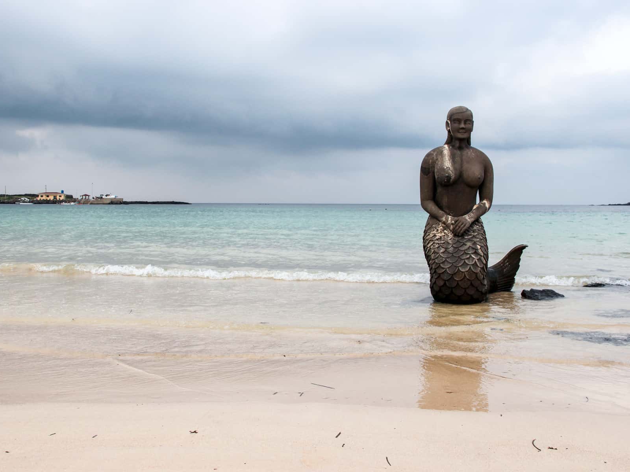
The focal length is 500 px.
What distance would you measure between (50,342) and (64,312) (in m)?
1.63

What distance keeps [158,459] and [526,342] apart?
3614mm

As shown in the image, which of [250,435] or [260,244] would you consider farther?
[260,244]

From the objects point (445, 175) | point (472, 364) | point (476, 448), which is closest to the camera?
point (476, 448)

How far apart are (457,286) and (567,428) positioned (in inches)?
155

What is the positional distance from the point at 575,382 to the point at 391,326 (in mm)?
2188

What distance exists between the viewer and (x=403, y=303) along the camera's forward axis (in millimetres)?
6992

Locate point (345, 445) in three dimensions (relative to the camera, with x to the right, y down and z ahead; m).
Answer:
(0.14, 1.01, 2.40)

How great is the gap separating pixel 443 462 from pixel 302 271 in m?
7.91

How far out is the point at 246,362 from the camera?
13.1 feet

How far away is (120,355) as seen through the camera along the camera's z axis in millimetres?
4225

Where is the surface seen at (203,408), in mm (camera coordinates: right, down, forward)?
(-644, 995, 2888)

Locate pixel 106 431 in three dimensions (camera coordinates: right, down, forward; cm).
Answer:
(-106, 100, 255)

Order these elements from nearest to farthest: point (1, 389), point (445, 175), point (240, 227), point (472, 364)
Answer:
point (1, 389)
point (472, 364)
point (445, 175)
point (240, 227)

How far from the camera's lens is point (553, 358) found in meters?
4.11

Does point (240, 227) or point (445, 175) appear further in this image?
point (240, 227)

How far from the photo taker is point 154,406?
2.93m

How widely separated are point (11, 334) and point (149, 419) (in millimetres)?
3111

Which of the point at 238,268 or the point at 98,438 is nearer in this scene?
the point at 98,438

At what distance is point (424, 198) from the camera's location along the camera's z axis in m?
6.88

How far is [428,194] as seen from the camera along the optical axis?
686 centimetres

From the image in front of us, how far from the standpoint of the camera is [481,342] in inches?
185

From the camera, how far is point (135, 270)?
33.7 ft
